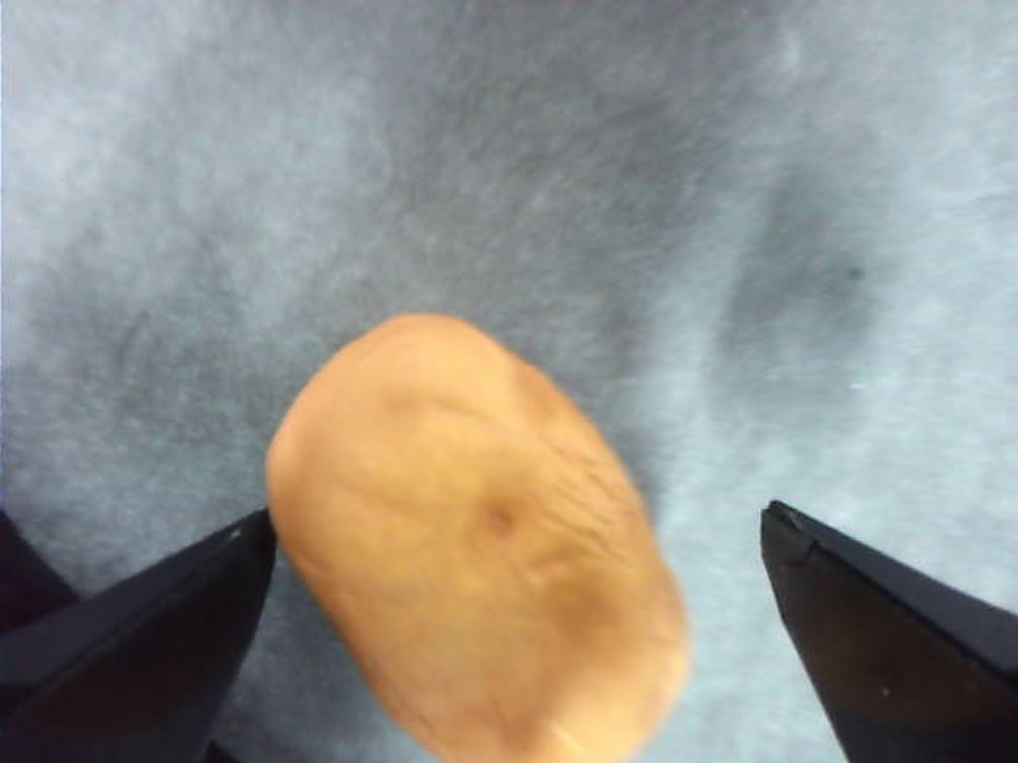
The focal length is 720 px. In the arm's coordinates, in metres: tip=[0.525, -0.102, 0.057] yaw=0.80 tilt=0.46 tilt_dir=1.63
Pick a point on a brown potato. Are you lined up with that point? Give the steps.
Brown potato: at (462, 523)
Going straight down, the gripper lands at: (520, 528)
Error right in the picture ≈ -0.015 m
Error up in the picture ≈ 0.006 m
Picture right, in the arm's axes = (cos(yaw), sin(yaw)) = (cos(0.80), sin(0.80)) = (0.697, 0.717)
Picture up, in the arm's axes = (-sin(yaw), cos(yaw)) = (-0.717, 0.697)
Move = error right × picture right + error up × picture up = -0.015 × (0.697, 0.717) + 0.006 × (-0.717, 0.697) = (-0.015, -0.007) m
New position = tip + move = (0.525, -0.102) + (-0.015, -0.007) = (0.510, -0.109) m
Length of the move = √((-0.015)² + (-0.007)²) = 0.017 m
Lined up (within 0.02 m)? 0.017 < 0.02, so yes
